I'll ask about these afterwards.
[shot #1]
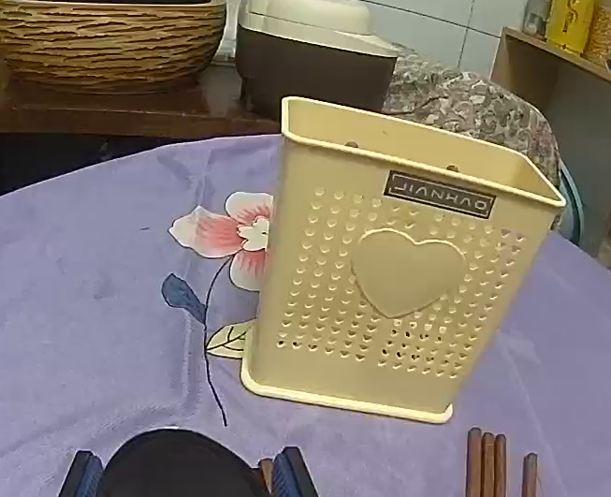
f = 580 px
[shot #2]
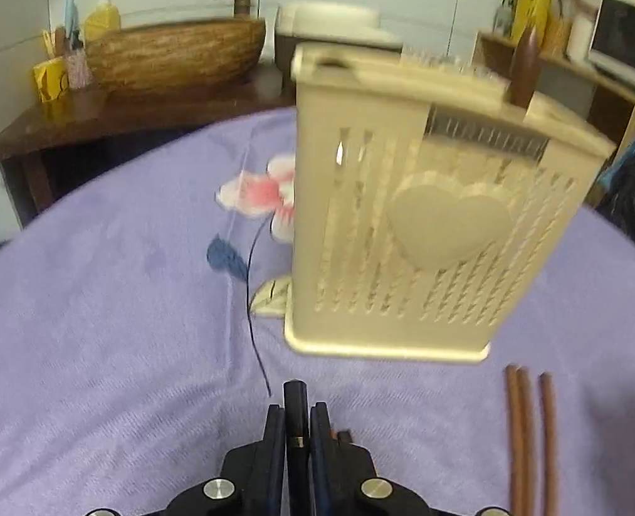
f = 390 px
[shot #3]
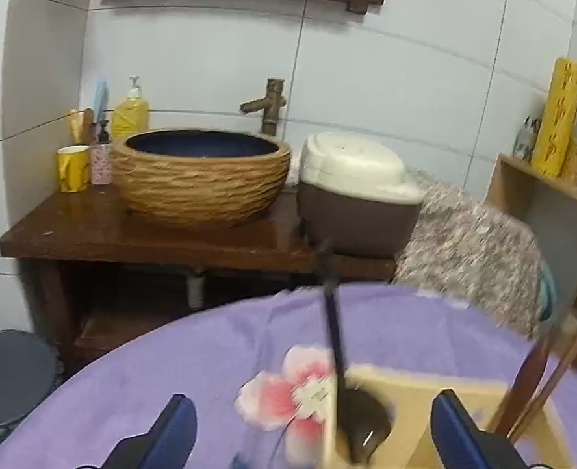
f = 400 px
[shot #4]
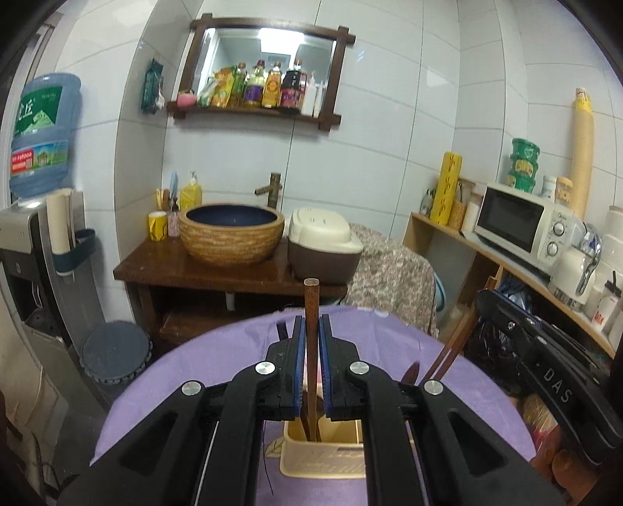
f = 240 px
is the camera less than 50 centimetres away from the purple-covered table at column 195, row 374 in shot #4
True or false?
true
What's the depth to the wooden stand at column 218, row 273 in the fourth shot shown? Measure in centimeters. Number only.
69.7
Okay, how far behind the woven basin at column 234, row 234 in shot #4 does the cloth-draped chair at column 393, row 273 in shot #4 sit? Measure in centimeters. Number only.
10.7
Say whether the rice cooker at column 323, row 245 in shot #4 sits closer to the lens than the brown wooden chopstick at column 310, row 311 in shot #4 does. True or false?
false
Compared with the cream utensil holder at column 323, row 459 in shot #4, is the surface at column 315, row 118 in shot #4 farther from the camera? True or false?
true
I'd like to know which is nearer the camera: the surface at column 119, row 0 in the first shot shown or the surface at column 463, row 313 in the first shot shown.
surface at column 463, row 313 in the first shot shown
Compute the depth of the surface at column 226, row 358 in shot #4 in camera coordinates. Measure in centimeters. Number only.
39.5
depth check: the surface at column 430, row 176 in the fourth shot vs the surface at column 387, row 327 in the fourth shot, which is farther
surface at column 430, row 176 in the fourth shot
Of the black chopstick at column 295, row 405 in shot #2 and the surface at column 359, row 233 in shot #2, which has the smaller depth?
black chopstick at column 295, row 405 in shot #2
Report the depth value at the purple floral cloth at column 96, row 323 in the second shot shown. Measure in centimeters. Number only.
21.4
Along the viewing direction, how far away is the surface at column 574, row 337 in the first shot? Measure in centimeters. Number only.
45.6
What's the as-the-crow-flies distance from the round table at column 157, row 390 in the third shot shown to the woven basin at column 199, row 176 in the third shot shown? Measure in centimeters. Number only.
40.1
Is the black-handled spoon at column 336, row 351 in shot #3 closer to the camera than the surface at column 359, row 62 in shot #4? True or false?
true
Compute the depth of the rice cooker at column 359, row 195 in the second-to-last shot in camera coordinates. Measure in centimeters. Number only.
64.7
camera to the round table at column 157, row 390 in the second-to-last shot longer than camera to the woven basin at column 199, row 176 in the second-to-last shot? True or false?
false
